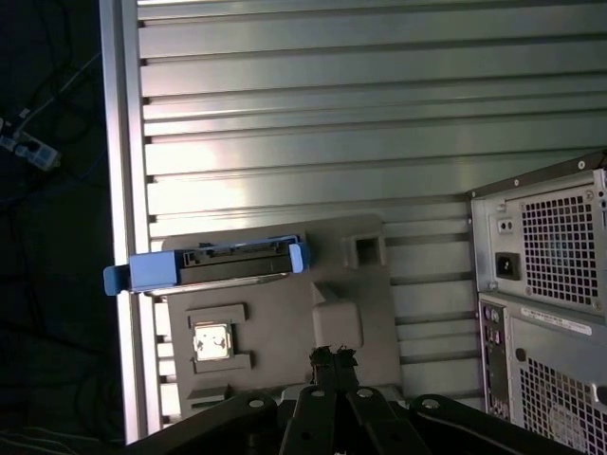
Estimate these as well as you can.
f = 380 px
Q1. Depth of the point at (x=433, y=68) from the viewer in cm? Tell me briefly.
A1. 38 cm from the camera.

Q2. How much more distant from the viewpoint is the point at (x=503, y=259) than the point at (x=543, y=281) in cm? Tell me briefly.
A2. 5 cm, approximately.

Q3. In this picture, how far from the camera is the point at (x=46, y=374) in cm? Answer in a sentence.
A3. The camera is 115 cm from the point at (x=46, y=374).

